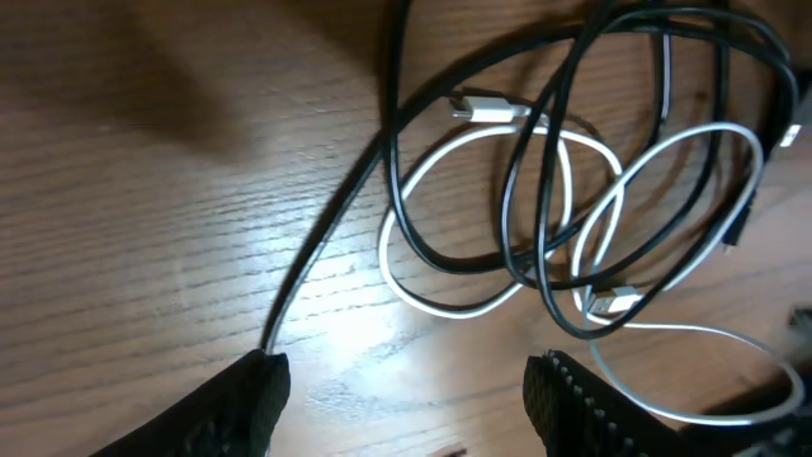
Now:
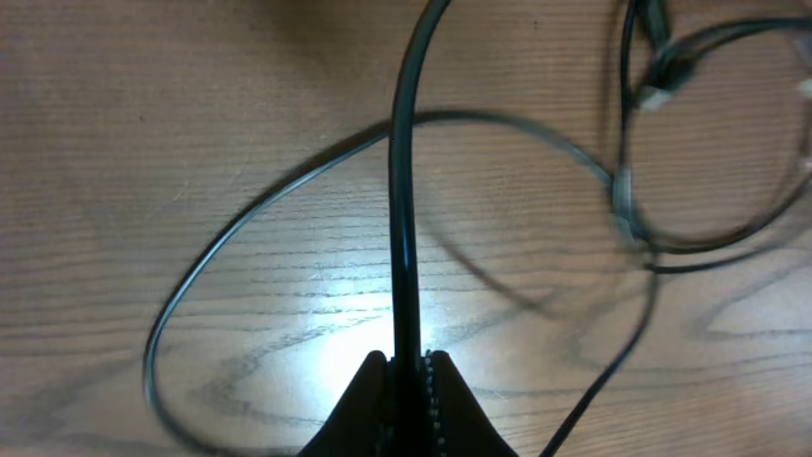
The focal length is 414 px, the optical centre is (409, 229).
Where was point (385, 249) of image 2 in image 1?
[255, 275]
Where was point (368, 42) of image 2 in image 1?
out of view
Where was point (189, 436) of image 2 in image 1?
out of view
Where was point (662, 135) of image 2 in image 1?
[627, 65]
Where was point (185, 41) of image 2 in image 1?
out of view
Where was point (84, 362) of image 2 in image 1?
out of view
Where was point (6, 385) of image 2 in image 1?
out of view
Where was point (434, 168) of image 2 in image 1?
[305, 153]
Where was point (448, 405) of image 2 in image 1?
on the gripper
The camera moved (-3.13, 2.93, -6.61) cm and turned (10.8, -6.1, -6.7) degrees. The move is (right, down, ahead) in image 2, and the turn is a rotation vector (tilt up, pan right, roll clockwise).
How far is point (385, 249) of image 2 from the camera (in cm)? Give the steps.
In image 1: (255, 275)
Lens distortion: small
Without the rotation = (255, 275) rotated by (-10.8, 6.1, 6.7) degrees = (290, 337)
Parallax in x = 290 − 385 = -95 px
Pixels from centre = 290 − 409 = -119 px
Depth = (focal length × move right − pixels from centre × move ahead) ÷ parallax = (414 × (-3.13) − (-119) × (-6.61)) ÷ (-95) = (-1295.82 − 786.59) ÷ (-95) = -2082.41 ÷ (-95) = 21.9 cm
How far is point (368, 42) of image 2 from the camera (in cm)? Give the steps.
In image 1: out of view, so can't triangulate
Estimated depth ≈ 18.9 cm
